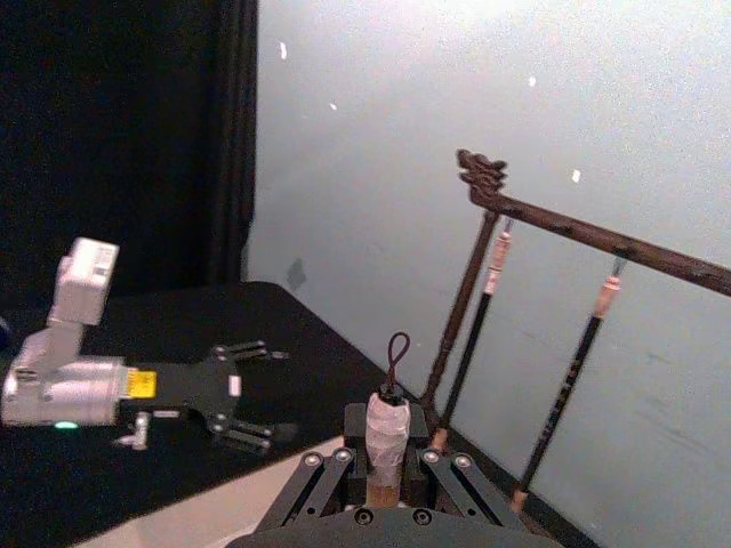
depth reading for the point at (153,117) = 33.3 inches.
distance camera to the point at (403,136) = 24.9 inches.
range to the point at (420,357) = 25.9 inches.
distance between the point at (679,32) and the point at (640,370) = 11.9 inches.
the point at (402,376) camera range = 27.3 inches.
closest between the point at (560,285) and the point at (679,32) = The point at (679,32).
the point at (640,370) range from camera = 17.0 inches.
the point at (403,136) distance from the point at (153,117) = 20.2 inches.
